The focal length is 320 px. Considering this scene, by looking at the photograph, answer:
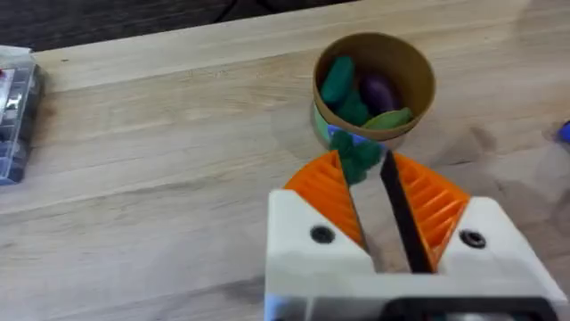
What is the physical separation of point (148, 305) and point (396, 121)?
383 mm

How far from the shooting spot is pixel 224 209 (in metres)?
0.438

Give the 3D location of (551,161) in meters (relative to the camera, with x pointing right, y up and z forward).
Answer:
(0.379, 0.003, 0.456)

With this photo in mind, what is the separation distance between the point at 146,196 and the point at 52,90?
258 mm

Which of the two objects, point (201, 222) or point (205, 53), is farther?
point (205, 53)

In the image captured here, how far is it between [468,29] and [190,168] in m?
0.515

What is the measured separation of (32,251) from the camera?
0.421 metres

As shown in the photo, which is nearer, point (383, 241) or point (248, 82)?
point (383, 241)

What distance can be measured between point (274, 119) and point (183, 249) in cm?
22.5

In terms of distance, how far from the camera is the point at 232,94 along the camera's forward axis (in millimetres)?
511

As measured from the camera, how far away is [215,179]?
455 mm

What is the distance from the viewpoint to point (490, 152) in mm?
464

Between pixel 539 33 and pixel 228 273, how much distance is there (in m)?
0.630

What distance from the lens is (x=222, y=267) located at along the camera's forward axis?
1.338 feet

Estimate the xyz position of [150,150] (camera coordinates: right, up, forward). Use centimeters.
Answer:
(-19.4, 2.0, 47.5)

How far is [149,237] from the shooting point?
0.425m

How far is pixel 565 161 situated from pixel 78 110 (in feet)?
2.369

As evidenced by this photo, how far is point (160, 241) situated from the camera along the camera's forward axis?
42.2cm

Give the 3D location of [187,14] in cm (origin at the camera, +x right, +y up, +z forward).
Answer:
(-51.3, 80.5, 175.2)

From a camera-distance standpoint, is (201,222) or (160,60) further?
(160,60)

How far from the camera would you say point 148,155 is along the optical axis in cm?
47.2
